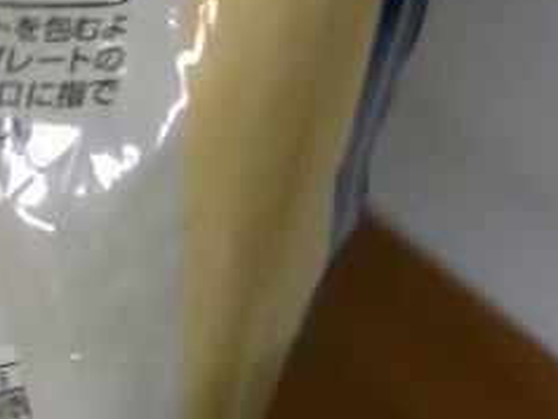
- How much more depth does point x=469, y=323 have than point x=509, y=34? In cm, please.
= 10.7
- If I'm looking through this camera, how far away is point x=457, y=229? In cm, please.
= 77.1
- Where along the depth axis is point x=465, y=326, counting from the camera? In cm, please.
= 73.5
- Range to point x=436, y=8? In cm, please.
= 66.1
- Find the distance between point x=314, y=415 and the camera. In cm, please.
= 63.9
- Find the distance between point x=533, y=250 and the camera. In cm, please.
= 72.9
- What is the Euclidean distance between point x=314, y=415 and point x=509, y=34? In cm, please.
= 33.7
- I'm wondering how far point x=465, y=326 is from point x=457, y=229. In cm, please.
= 9.2
